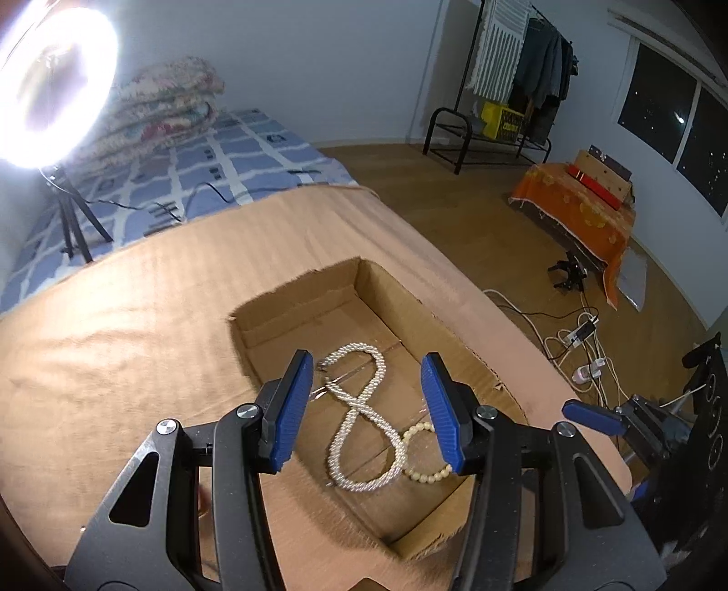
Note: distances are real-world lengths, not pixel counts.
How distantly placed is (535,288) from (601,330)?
1.203 ft

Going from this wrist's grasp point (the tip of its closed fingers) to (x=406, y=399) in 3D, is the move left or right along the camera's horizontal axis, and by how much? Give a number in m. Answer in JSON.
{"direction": "right", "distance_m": 0.043}

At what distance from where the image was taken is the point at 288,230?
1.417 feet

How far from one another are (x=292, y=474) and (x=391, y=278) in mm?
219

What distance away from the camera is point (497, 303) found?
34.00 inches

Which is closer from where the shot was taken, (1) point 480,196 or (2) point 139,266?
(2) point 139,266

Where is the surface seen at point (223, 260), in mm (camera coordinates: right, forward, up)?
(-203, 368, 39)

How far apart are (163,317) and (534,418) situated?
1.565ft

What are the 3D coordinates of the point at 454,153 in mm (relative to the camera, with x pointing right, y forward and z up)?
(685, 1888, 1020)

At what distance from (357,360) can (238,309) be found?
0.131m

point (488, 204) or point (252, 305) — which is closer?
point (252, 305)

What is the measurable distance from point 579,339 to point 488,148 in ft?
6.863

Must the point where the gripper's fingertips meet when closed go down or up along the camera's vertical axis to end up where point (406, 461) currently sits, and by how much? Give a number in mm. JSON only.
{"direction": "down", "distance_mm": 121}

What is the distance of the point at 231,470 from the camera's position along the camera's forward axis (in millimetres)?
50

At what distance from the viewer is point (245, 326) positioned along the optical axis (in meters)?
0.259

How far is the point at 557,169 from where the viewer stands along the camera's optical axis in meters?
1.303

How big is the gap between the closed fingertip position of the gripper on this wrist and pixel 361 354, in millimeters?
166

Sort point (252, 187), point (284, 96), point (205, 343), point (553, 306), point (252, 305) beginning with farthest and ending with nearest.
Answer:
point (284, 96) > point (553, 306) > point (252, 187) > point (205, 343) > point (252, 305)

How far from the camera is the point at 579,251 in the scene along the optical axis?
4.050ft

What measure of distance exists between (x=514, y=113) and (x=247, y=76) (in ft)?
5.998

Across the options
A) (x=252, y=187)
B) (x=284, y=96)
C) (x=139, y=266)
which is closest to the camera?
(x=139, y=266)

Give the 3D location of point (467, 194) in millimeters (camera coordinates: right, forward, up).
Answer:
(569, 1425, 513)

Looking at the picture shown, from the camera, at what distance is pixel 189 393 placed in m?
0.234

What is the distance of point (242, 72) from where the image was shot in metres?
1.007

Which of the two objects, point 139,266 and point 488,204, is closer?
point 139,266

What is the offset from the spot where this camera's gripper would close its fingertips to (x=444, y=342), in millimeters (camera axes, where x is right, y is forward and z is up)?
(79, 136, -19)

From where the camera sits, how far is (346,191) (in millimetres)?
558
